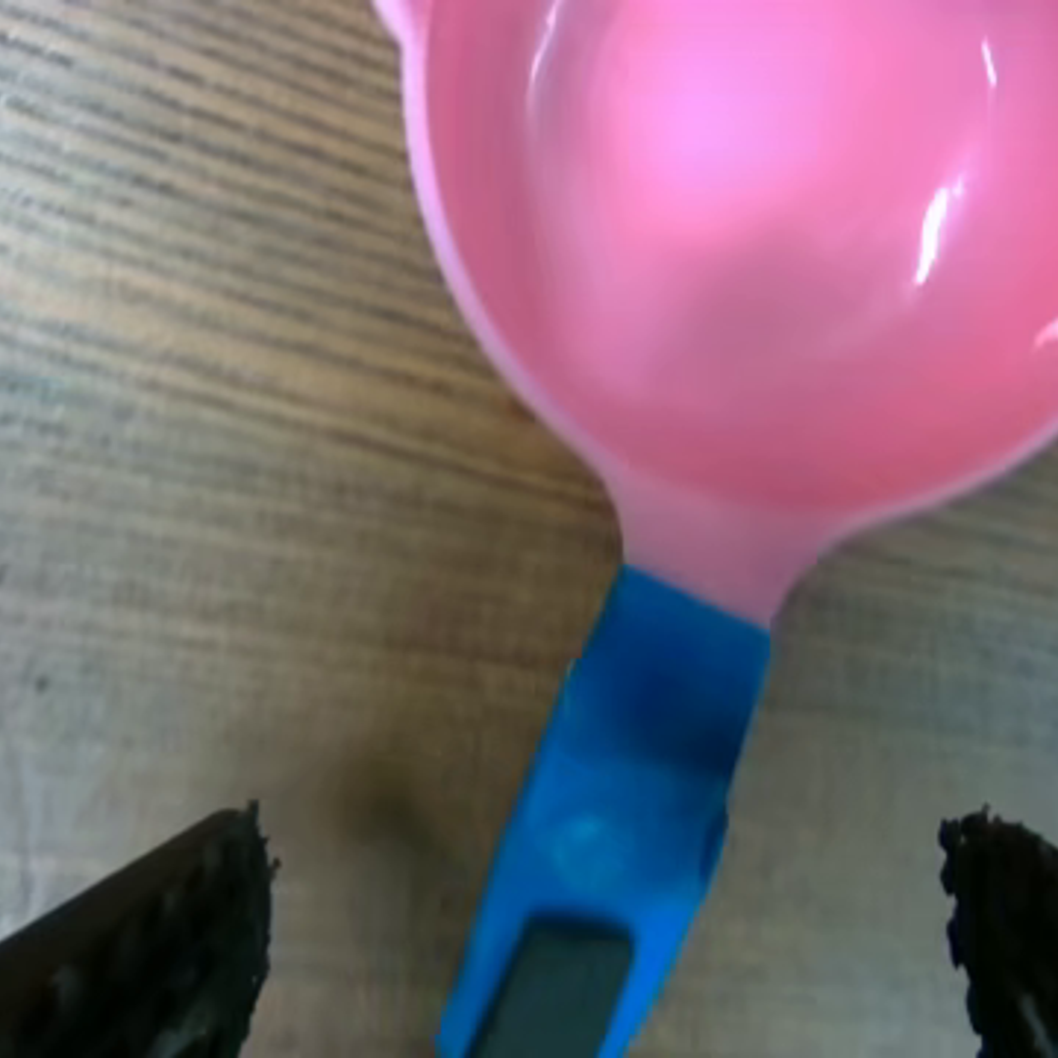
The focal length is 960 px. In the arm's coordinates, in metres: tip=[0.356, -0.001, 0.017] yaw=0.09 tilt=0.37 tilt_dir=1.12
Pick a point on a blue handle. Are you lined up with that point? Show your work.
Blue handle: pixel (606, 862)
Spot straight below the gripper: (609, 838)
Error right in the image ≈ 0.001 m
Error up in the image ≈ -0.004 m
Image right, in the arm's axes = (cos(yaw), sin(yaw)) = (cos(0.09), sin(0.09)) = (0.996, 0.090)
Image up, in the arm's axes = (-sin(yaw), cos(yaw)) = (-0.090, 0.996)
Move = error right × image right + error up × image up = 0.001 × (0.996, 0.090) + (-0.004) × (-0.090, 0.996) = (0.001, -0.004) m
New position = tip + move = (0.356, -0.001) + (0.001, -0.004) = (0.357, -0.005) m
Distance to move = √(0.001² + (-0.004)²) = 0.004 m
Lined up (within 0.02 m)? 0.004 < 0.02, so yes
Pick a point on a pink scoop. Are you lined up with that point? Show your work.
Pink scoop: pixel (827, 224)
Spot straight below the gripper: (609, 838)
Error right in the image ≈ 0.029 m
Error up in the image ≈ 0.067 m
Image right, in the arm's axes = (cos(yaw), sin(yaw)) = (cos(0.09), sin(0.09)) = (0.996, 0.090)
Image up, in the arm's axes = (-sin(yaw), cos(yaw)) = (-0.090, 0.996)
Move = error right × image right + error up × image up = 0.029 × (0.996, 0.090) + 0.067 × (-0.090, 0.996) = (0.023, 0.069) m
New position = tip + move = (0.356, -0.001) + (0.023, 0.069) = (0.379, 0.068) m
Distance to move = √(0.023² + 0.069²) = 0.073 m
Lined up (within 0.02 m)? 0.073 ≥ 0.02, so no
